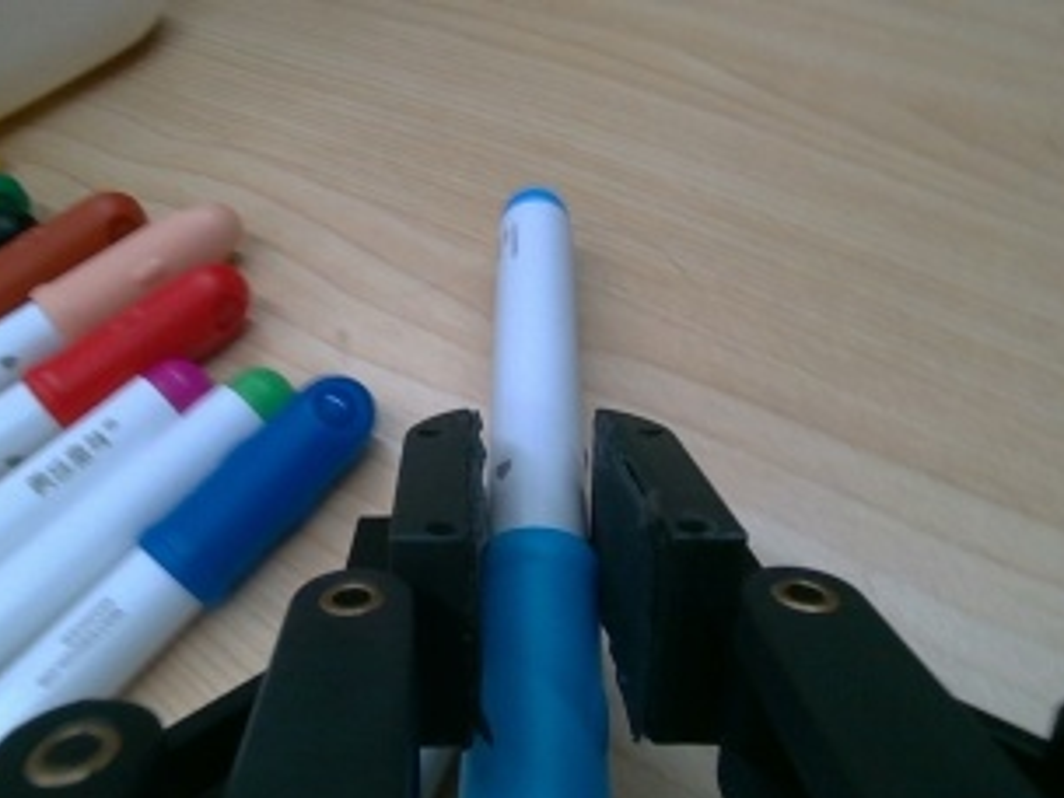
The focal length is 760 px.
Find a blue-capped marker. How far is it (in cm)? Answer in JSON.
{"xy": [208, 544], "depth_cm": 13.0}
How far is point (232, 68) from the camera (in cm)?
23.7
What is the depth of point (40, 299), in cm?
16.1
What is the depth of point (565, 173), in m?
0.191
